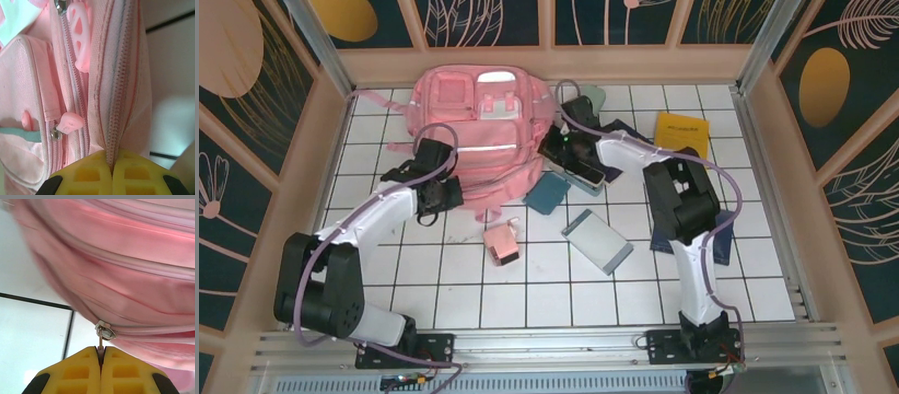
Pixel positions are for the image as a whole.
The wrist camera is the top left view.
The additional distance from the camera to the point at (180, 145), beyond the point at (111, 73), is 1.3 inches.
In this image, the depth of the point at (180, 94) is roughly 4.3 inches.
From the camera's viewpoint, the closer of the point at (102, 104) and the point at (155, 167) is the point at (155, 167).
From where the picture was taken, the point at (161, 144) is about 5.0 inches away.
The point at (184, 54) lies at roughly 4.1 inches from the camera.
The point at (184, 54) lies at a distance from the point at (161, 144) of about 2.8 inches.
